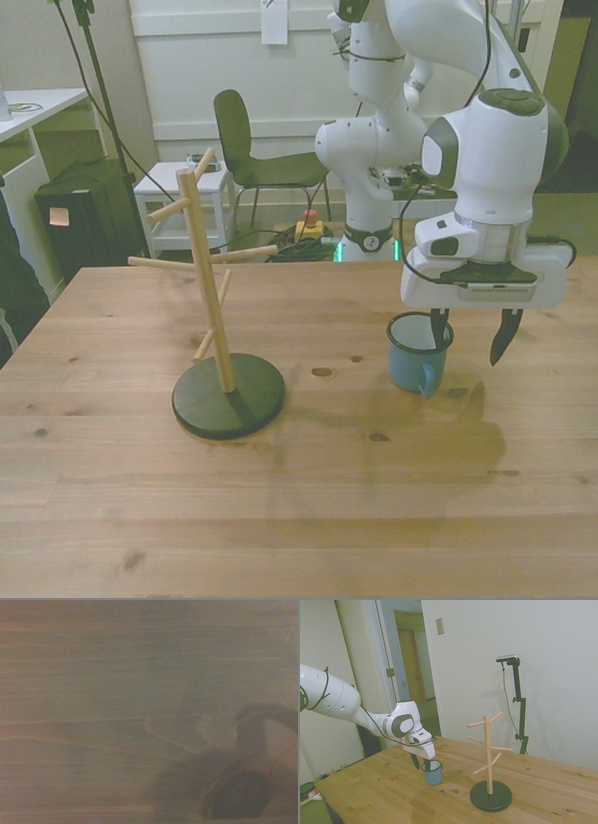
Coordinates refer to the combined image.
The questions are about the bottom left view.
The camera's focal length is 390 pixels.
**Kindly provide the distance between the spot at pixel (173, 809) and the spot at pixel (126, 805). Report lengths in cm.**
About 2.0 cm

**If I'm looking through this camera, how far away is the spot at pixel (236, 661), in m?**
About 0.178 m

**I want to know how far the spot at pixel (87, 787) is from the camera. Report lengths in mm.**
About 167 mm

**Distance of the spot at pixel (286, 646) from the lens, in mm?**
About 180 mm

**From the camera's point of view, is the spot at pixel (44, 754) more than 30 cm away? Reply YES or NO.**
NO

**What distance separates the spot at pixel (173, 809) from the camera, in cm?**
About 16.8 cm

